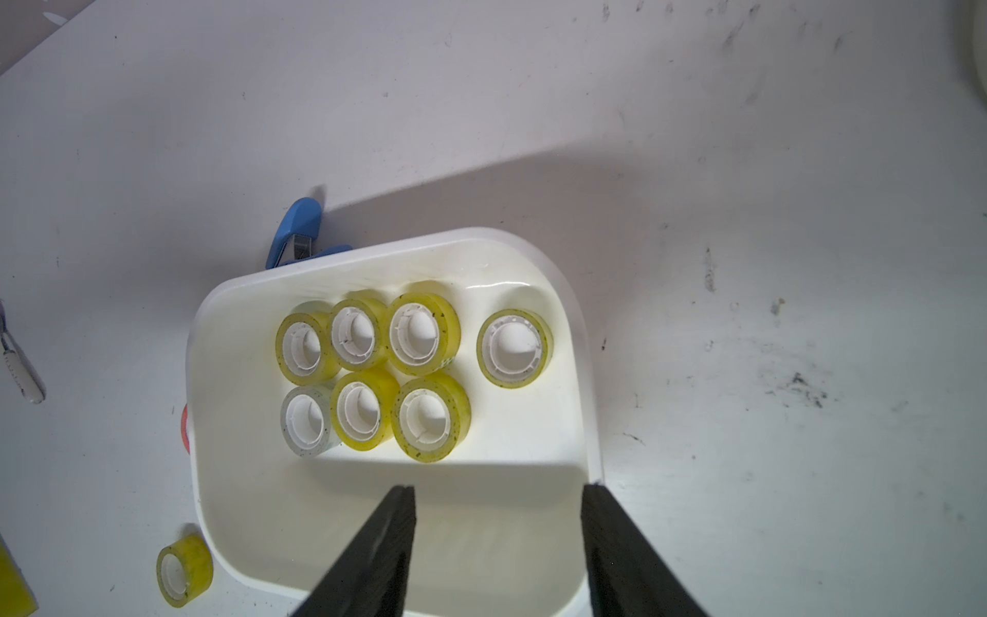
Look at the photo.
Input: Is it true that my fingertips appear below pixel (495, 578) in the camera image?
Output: no
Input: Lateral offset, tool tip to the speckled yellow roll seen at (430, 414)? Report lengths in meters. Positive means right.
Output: -0.044
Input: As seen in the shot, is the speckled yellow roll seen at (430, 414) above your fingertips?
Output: yes
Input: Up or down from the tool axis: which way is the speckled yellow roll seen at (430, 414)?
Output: down
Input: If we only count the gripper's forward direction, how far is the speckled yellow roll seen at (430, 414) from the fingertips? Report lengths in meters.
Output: 0.115
